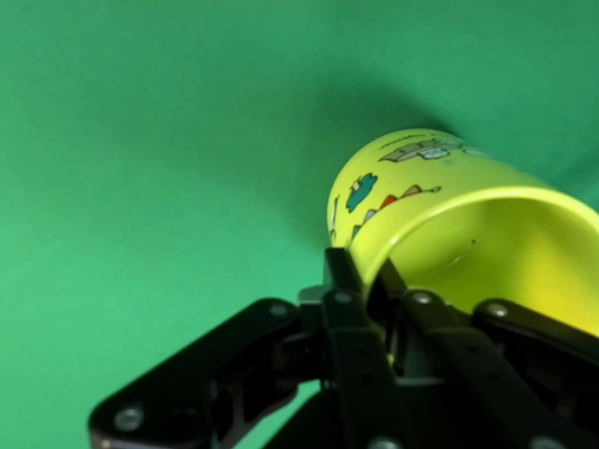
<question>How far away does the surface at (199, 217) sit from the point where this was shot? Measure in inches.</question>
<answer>The surface at (199, 217) sits about 9in away.</answer>
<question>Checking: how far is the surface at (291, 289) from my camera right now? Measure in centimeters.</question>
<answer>About 25cm from the camera.</answer>
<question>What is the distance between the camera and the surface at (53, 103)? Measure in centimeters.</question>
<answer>Looks like 20cm.</answer>
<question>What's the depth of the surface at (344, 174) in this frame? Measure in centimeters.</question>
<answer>It's roughly 21cm from the lens.</answer>
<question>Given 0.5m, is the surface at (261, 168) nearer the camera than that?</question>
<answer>yes</answer>
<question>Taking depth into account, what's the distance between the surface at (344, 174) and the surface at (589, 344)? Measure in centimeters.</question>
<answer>Looks like 12cm.</answer>
